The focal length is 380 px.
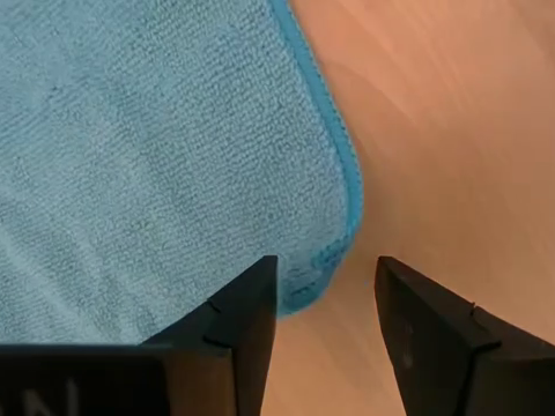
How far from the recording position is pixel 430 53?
0.312 ft

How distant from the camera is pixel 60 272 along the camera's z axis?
141 mm

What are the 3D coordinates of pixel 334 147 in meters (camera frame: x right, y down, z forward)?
(0.016, -0.017, 0.105)

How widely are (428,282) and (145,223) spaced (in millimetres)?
91

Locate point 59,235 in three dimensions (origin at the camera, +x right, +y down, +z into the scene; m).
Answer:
(-0.079, 0.010, 0.138)

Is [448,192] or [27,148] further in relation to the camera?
[27,148]

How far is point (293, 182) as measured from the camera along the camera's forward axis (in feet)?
0.362

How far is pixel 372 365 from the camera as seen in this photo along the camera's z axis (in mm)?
112

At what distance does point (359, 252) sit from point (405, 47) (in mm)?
57

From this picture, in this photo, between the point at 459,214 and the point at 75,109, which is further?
the point at 75,109

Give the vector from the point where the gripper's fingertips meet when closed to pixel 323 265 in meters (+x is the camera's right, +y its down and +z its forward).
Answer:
(-0.001, -0.003, 0.003)

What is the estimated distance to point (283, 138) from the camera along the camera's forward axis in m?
0.109

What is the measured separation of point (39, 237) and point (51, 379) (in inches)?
4.93

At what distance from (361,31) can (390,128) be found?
0.027m

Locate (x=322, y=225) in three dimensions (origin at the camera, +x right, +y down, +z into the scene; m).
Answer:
(0.013, 0.005, 0.110)

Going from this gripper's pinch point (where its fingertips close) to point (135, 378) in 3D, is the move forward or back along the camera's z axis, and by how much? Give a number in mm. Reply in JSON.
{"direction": "back", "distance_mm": 74}

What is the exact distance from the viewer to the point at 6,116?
0.137 meters

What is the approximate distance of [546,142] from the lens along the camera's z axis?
0.296 feet

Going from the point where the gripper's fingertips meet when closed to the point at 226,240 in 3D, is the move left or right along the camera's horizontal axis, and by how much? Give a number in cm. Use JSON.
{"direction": "left", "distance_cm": 3.1}

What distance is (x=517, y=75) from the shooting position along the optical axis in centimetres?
9.0

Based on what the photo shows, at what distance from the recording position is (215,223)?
0.119 m

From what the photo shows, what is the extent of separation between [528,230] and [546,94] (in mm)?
34

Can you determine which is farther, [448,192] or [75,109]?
[75,109]

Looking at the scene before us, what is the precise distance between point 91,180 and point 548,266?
0.142m

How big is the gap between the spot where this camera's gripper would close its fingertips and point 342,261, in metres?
0.006
